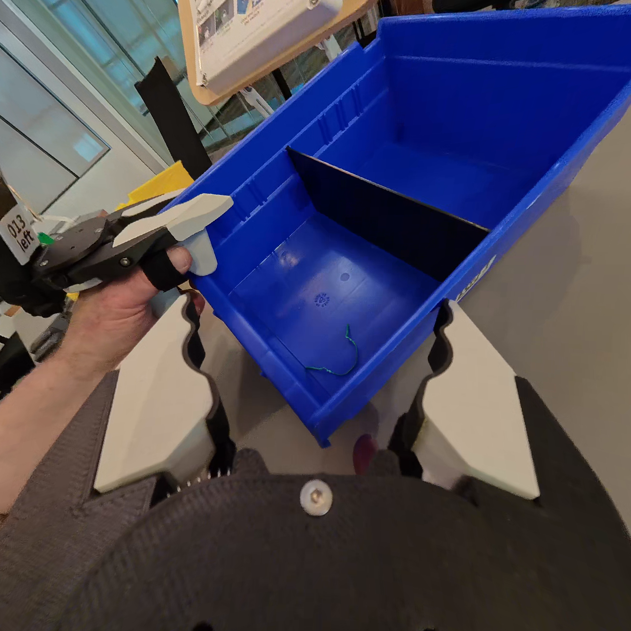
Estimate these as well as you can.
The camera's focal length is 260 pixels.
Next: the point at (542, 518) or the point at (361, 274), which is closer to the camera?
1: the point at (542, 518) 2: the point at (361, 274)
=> 1
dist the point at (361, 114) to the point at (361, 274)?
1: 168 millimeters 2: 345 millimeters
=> 1
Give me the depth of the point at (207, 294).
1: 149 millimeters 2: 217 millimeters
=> 2
